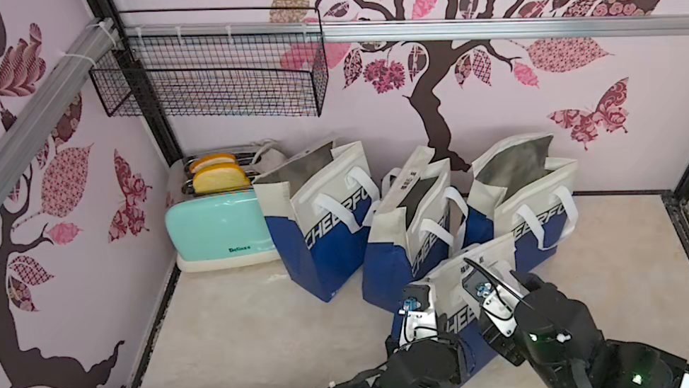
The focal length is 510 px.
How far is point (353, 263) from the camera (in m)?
0.977
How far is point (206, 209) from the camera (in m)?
0.985
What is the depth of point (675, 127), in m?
1.138
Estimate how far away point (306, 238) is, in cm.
91.1
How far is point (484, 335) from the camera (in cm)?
64.4
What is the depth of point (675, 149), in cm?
119.0
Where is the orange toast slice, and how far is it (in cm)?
(205, 160), 102.6 cm
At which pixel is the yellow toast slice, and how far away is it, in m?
(214, 178), 0.997 m
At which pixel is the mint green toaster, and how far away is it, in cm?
(205, 230), 99.7 cm
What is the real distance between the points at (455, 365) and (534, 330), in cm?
11.4
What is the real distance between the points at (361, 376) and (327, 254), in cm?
38.0
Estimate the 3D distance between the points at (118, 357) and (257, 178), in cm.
44.2
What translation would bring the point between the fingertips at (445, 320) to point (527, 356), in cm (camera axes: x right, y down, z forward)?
8.4, 1.5, -17.9
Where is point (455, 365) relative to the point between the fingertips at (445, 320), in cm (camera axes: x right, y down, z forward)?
0.1, 2.1, -19.8
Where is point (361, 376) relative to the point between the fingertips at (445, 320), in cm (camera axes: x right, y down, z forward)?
-10.8, 4.1, -16.6
